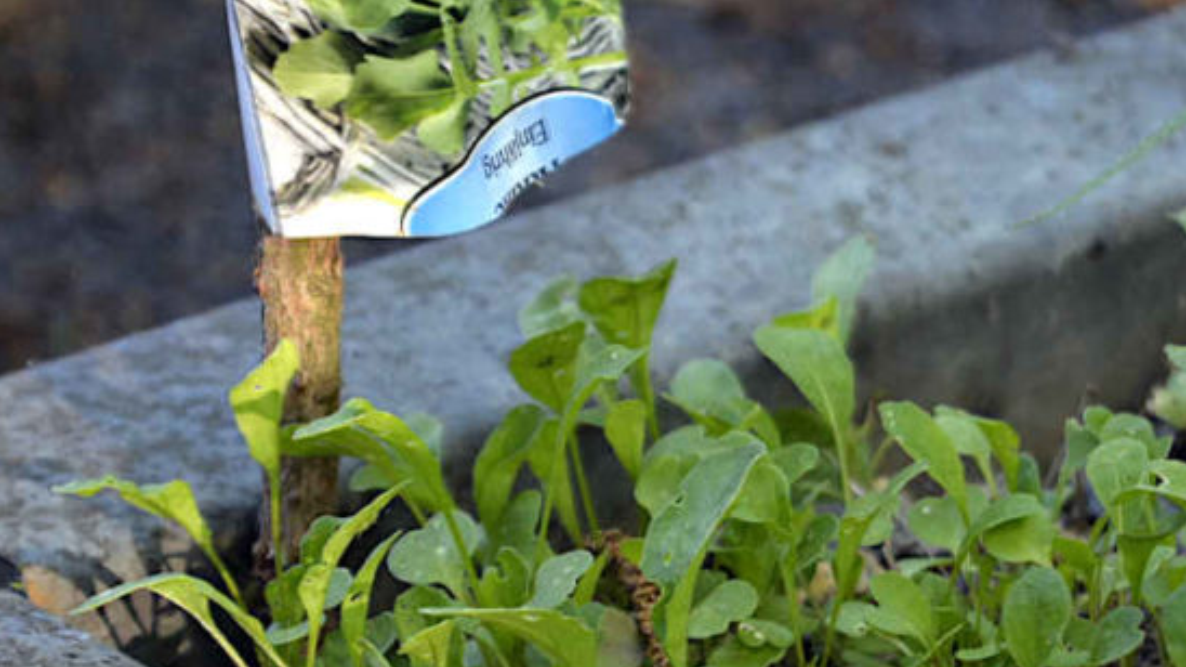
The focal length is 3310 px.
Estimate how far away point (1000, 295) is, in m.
0.847
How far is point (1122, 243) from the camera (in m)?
0.865
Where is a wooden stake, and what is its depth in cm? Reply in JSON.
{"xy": [321, 367], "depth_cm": 73.2}
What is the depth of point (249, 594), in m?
0.748
